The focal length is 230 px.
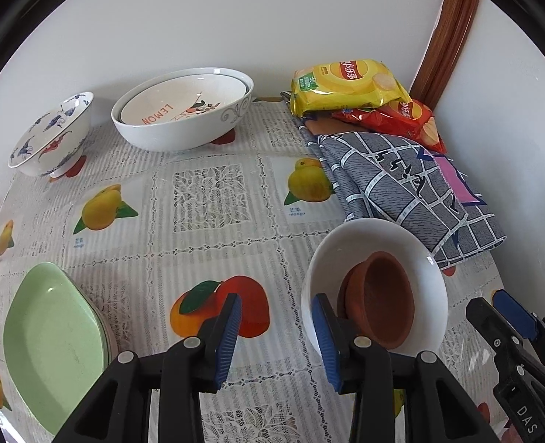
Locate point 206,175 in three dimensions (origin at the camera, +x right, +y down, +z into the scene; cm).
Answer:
(-7.4, -5.3, 24.5)

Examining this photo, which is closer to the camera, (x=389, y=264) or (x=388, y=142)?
(x=389, y=264)

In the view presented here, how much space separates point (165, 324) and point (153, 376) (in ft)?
0.371

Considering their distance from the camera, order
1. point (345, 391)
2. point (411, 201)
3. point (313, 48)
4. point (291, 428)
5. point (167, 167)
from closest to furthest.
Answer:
1. point (345, 391)
2. point (291, 428)
3. point (411, 201)
4. point (167, 167)
5. point (313, 48)

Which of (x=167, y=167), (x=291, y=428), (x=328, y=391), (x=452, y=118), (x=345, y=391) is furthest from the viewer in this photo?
(x=452, y=118)

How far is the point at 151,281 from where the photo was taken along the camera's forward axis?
177 mm

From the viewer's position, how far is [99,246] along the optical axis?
0.614 feet

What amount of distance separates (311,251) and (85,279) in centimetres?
23.3

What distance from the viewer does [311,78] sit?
11.74 inches

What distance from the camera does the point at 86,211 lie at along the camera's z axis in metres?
0.201

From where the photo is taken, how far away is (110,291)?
0.165 metres

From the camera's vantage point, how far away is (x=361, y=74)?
0.907ft

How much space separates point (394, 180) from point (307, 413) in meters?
0.219

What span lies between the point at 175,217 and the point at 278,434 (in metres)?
0.221

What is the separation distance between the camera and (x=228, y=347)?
82 millimetres

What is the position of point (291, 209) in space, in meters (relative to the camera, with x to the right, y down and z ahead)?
(0.020, -0.012, 0.237)

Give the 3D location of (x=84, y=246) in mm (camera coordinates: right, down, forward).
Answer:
(-206, 22, 184)

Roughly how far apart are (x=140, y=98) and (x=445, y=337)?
514 mm

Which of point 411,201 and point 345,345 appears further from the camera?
point 411,201

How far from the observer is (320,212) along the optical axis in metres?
0.239

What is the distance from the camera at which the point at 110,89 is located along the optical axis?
0.935 ft

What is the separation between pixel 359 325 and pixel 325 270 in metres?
0.045

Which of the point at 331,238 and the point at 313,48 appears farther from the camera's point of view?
the point at 313,48
